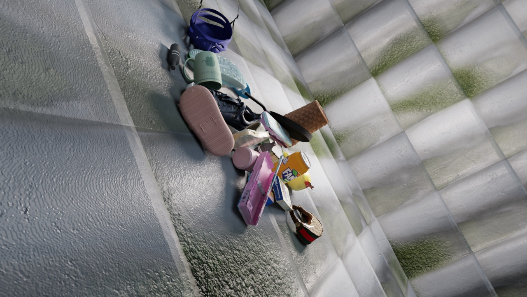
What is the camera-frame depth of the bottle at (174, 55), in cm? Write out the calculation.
Opposite edges: (174, 43), (172, 70)
True size across the view: about 7.5 cm
Size in the image = sqrt((174 - 172)^2 + (70 - 43)^2) = 27 px
Focal length: about 380 px
Distance = focal length * true size / size in the image = 380 * 7.5 / 27 = 105.6 cm
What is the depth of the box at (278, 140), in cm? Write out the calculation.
Opposite edges: (262, 115), (283, 165)
True size across the view: about 20.4 cm
Size in the image = sqrt((283 - 262)^2 + (165 - 115)^2) = 54 px
Distance = focal length * true size / size in the image = 380 * 20.4 / 54 = 143.6 cm
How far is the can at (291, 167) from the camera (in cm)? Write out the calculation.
Opposite edges: (272, 170), (307, 157)
True size across the view: about 12.8 cm
Size in the image = sqrt((307 - 272)^2 + (170 - 157)^2) = 37 px
Distance = focal length * true size / size in the image = 380 * 12.8 / 37 = 131.5 cm
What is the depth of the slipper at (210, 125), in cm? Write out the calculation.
Opposite edges: (187, 88), (224, 155)
True size across the view: about 20.4 cm
Size in the image = sqrt((224 - 187)^2 + (155 - 88)^2) = 77 px
Distance = focal length * true size / size in the image = 380 * 20.4 / 77 = 100.7 cm
